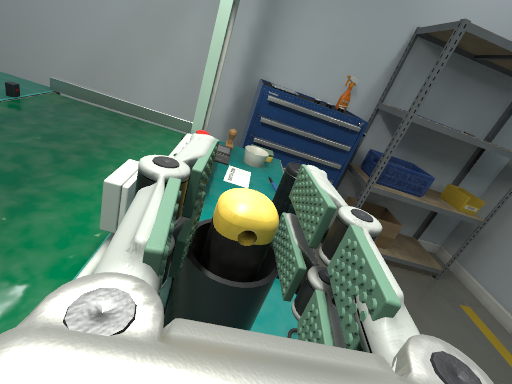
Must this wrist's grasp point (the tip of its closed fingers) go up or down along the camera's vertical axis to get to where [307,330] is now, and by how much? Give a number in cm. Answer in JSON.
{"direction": "down", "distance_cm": 4.1}

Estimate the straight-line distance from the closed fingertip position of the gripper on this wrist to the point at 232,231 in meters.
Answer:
0.014

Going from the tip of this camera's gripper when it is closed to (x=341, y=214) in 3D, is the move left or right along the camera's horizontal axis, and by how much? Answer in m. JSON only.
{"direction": "right", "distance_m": 0.034}

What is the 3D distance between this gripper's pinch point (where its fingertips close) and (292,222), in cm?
2.7

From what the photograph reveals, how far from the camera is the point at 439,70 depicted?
147.6 centimetres

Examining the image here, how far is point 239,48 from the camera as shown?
181.0 cm

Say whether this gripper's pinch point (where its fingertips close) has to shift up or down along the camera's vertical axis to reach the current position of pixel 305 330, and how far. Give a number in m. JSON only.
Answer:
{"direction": "down", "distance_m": 0.041}

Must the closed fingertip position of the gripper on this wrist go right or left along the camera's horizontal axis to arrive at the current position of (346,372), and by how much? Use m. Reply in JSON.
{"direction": "right", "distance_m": 0.017}

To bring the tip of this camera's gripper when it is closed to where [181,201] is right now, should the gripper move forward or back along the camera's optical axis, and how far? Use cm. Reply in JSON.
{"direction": "back", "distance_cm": 4.1}

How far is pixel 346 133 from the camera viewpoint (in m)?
1.619

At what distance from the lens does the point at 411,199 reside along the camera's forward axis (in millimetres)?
1854

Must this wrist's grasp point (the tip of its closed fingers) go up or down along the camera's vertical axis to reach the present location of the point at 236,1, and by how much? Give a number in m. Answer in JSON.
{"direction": "up", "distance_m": 0.594}

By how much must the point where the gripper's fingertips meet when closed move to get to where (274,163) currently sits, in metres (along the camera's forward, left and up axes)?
(0.927, -0.078, 0.122)

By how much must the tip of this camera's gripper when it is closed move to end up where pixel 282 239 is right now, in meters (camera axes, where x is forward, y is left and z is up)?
(0.010, -0.018, -0.016)

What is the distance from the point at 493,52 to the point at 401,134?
2.591 ft

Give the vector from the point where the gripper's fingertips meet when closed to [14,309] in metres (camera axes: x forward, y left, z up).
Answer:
(0.176, 0.274, -0.127)

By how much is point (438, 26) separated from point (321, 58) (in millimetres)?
683

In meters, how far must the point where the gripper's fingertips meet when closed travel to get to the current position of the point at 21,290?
0.364

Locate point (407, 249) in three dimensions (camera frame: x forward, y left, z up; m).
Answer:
(2.286, -1.308, -0.496)

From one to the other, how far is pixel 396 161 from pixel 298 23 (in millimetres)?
1261
